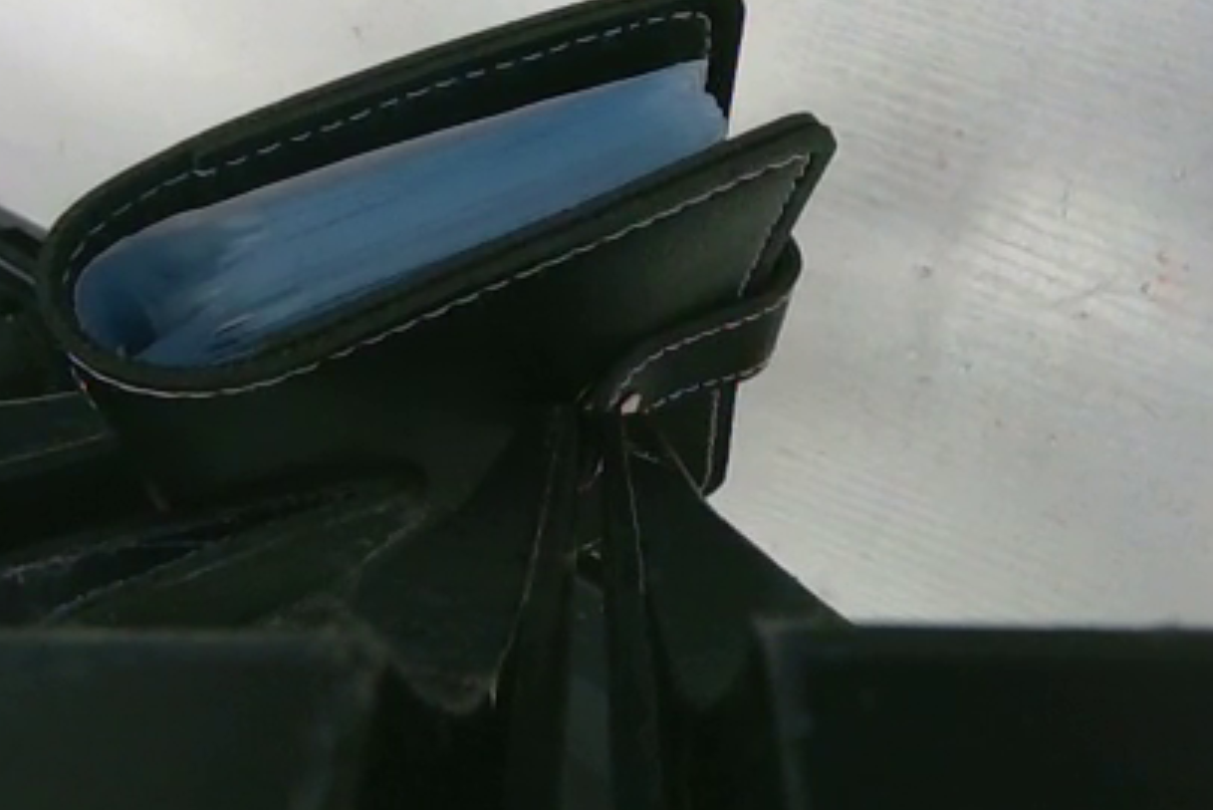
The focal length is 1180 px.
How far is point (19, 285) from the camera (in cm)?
43.5
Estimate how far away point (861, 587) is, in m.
0.312
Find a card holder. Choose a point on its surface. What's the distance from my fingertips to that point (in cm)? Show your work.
Where the fingertips would meet: pixel (592, 428), depth ≈ 14.9 cm
Card holder: pixel (664, 270), depth ≈ 12.4 cm
Forward = object depth - fingertip depth = 12.4 - 14.9 = -2.5 cm
Right of the fingertips ≈ 0.8 cm
Down from the fingertips ≈ -2.0 cm
Distance = √(forward² + right² + down²) = √((-2.5)² + 0.8² + (-2.0)²) = 3.3 cm
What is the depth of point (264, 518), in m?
0.132
